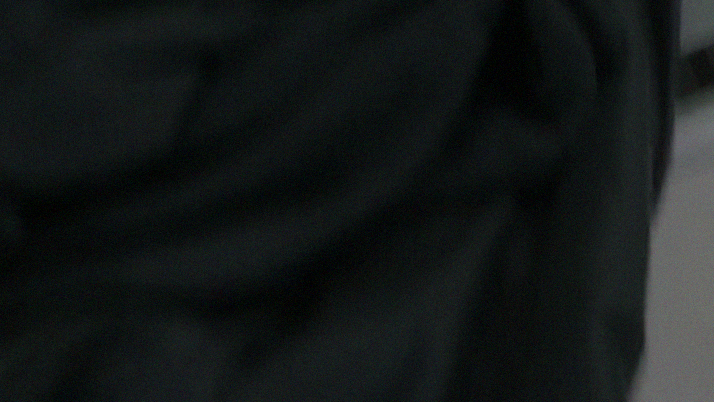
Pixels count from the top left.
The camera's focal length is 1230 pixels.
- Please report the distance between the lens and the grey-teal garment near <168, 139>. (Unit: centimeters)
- 19 cm.
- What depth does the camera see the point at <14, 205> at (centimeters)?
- 20 cm.
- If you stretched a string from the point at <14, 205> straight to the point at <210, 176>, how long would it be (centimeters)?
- 3 cm.
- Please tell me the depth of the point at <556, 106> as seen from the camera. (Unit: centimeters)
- 19 cm.
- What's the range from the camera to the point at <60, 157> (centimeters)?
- 19 cm.
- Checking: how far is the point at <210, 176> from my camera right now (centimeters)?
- 19 cm.
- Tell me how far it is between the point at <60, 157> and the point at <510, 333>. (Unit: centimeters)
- 7 cm.
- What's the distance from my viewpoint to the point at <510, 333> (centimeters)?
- 18 cm.
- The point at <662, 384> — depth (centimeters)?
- 19 cm.
